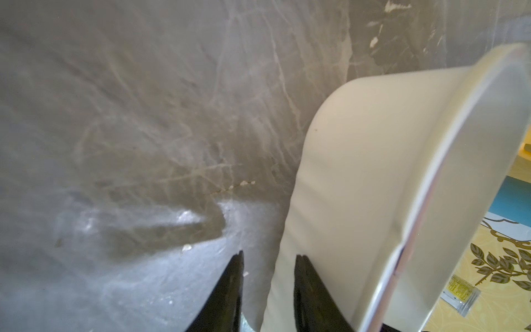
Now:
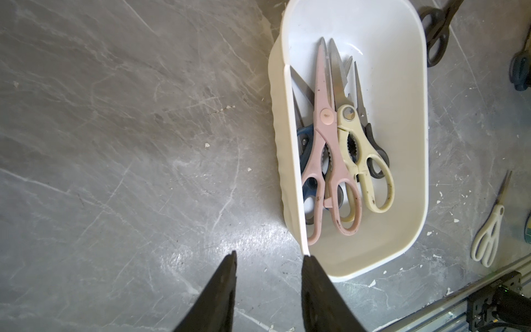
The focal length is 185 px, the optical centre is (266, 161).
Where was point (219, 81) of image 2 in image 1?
[241, 136]
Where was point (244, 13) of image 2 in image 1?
[324, 17]
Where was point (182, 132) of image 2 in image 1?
[140, 228]
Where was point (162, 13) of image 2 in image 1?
out of view
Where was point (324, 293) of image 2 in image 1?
on the gripper
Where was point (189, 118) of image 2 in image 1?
[161, 202]
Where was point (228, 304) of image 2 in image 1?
on the gripper
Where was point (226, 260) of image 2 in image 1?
on the gripper
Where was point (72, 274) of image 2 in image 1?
out of view
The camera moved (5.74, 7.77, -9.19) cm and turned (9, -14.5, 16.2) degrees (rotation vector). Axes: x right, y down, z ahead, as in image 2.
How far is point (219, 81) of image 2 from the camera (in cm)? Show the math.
Match in image 1: (241, 136)
Lens distortion: small
With the camera's turn undone = (241, 136) rotated by (-9, 14.5, -16.2) degrees = (286, 166)
Shift in y = 166 - 81 = 85 px
Pixels from centre = 166 - 161 = 5 px
Depth = (focal length * move down - pixels from centre * move ahead) / shift = (185 * 7.77 - 5 * (-9.19)) / 85 = (1437.45 - (-45.95)) / 85 = 1483.4 / 85 = 17.5 cm
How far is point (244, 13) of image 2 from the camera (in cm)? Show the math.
Match in image 1: (324, 17)
Lens distortion: small, but non-square pixels can throw off triangulation
Estimated depth ~ 18.7 cm
